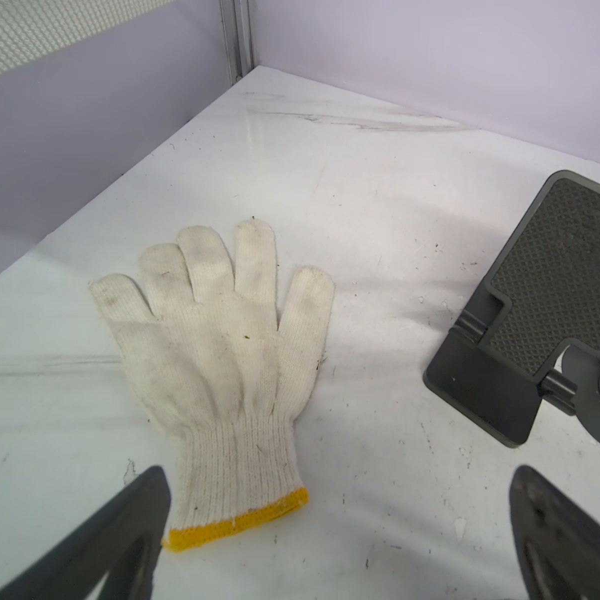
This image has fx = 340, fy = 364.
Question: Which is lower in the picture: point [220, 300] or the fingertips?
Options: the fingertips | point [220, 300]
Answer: the fingertips

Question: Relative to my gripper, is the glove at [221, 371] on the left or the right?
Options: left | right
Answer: left

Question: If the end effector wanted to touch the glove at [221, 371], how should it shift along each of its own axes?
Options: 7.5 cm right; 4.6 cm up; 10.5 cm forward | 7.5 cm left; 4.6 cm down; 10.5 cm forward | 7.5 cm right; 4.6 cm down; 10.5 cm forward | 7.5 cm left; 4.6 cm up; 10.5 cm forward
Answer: 7.5 cm left; 4.6 cm down; 10.5 cm forward

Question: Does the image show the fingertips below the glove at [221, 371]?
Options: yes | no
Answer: yes

